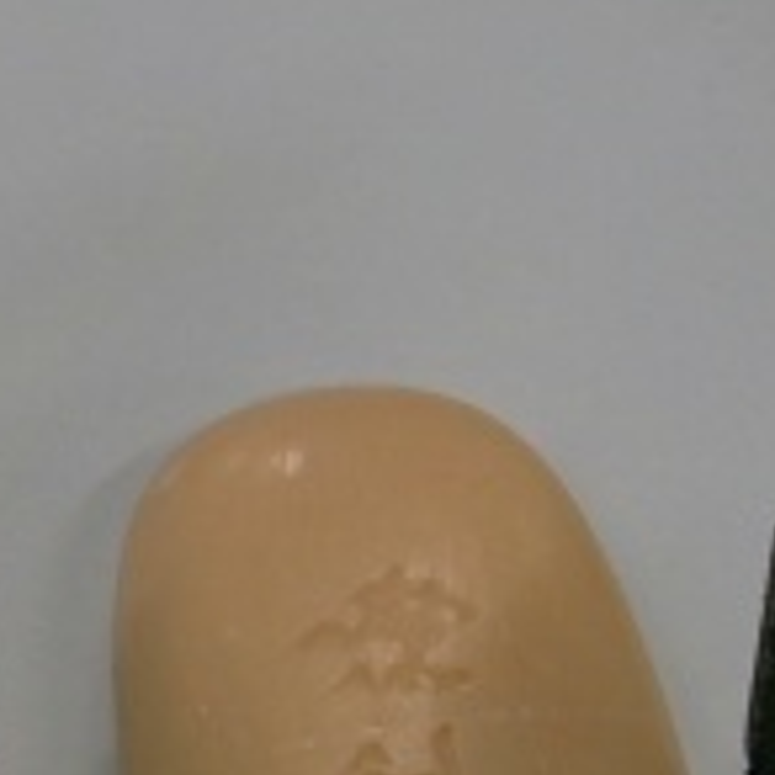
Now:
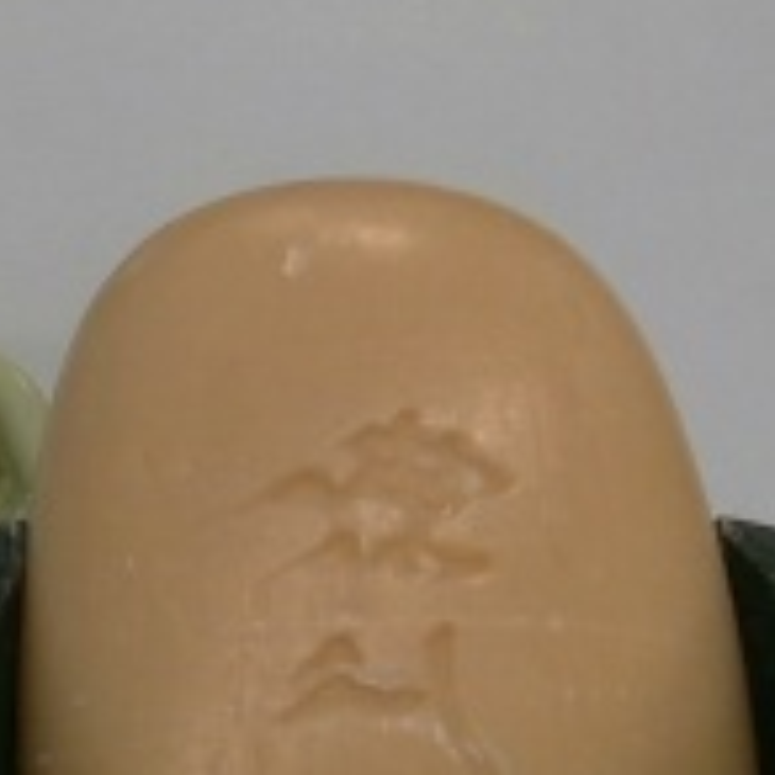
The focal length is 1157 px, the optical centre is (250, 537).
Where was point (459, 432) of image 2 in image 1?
moved
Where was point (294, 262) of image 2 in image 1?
moved
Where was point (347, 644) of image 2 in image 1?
moved
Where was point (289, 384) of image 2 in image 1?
moved
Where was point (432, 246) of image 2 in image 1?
moved
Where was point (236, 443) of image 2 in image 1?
moved
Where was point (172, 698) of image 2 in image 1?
moved
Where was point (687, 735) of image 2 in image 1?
moved
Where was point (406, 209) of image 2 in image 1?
moved
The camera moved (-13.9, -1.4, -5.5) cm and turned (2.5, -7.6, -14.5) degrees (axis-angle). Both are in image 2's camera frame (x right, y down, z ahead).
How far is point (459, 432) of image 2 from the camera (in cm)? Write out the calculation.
In image 1: it moved, so can't triangulate
Estimated depth ≈ 8.3 cm
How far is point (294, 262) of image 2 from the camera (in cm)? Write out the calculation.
In image 1: it moved, so can't triangulate
Estimated depth ≈ 9.0 cm
